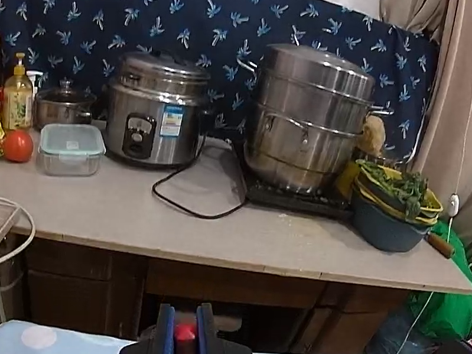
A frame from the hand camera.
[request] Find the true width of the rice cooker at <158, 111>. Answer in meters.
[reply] 0.229
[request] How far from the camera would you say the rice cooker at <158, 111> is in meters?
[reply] 0.799
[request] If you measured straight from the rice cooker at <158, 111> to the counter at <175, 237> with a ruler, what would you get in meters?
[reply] 0.316
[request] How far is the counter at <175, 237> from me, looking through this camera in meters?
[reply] 0.656
